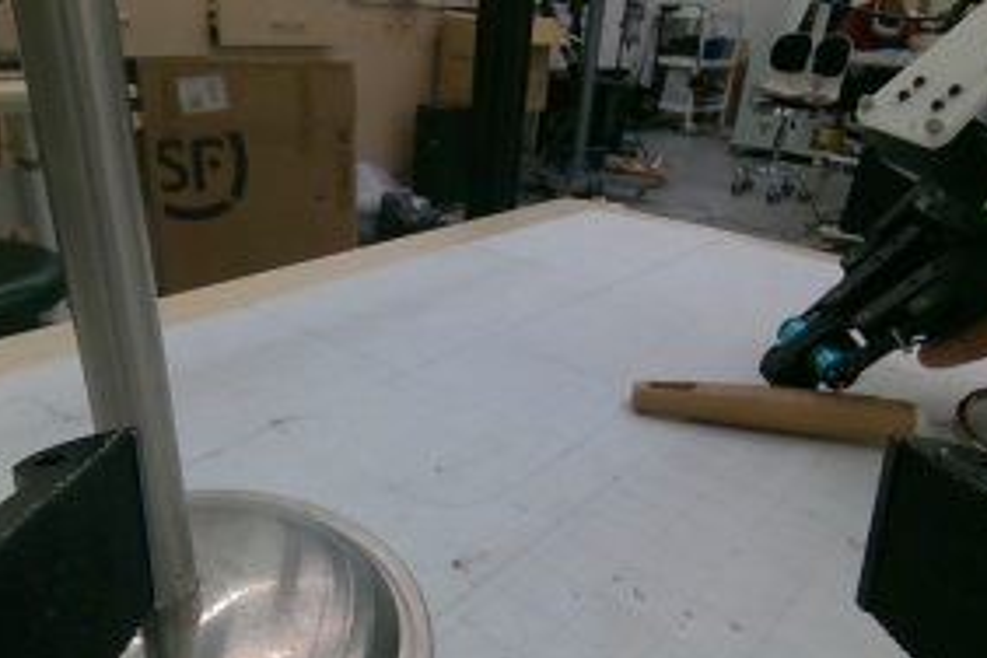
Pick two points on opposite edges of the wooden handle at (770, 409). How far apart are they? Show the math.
Physical span: about 12.6 cm
Opposite edges: (631, 396), (914, 423)
Span in the image = sqrt((914 - 631)^2 + (423 - 396)^2) = 284 px
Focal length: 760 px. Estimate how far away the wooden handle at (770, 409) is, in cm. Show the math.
Depth = focal length * physical span / span in the image = 760 * 12.6 / 284 = 33.7 cm
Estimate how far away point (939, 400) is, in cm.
40.0
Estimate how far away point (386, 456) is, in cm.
32.1
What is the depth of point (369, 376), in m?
0.390
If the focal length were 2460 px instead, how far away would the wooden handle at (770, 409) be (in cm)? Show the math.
Depth = focal length * physical span / span in the image = 2460 * 12.6 / 284 = 109.1 cm
